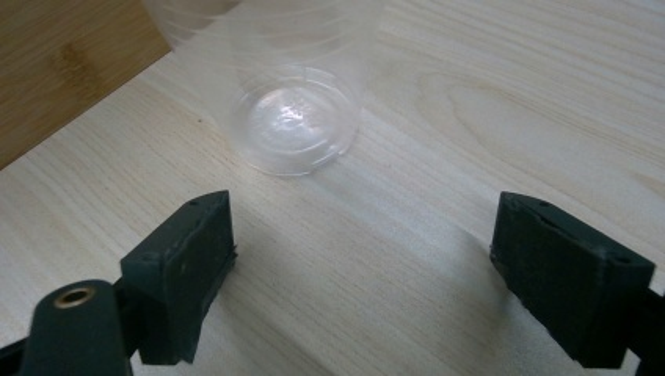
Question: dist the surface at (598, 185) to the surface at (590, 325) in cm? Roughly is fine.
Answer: 8

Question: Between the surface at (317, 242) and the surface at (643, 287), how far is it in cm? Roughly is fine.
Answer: 7

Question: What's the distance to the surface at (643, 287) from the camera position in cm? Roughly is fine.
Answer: 6

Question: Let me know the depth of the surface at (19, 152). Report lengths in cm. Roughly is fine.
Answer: 12

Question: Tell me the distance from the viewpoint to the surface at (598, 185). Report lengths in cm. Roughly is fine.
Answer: 11

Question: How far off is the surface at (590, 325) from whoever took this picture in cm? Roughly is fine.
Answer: 6

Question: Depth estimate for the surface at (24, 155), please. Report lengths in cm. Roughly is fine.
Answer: 12

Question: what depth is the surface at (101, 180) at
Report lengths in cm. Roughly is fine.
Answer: 12

